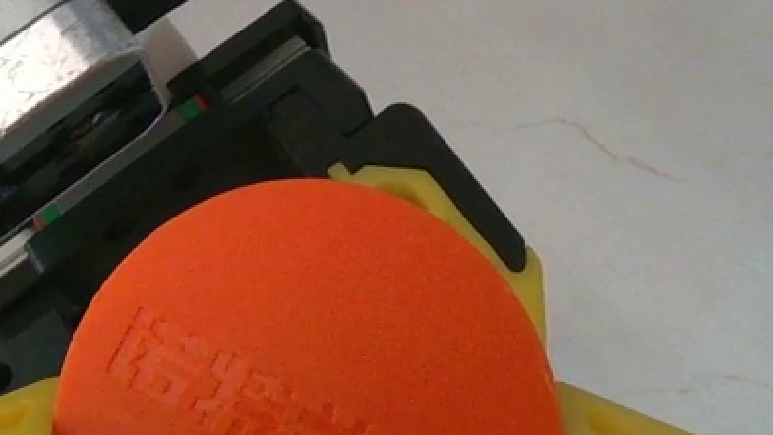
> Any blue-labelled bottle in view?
Nope.
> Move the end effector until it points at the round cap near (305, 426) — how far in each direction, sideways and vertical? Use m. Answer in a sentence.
The in-plane displacement between the gripper axis and the round cap near (305, 426) amounts to 0.001 m to the left and 0.017 m up.
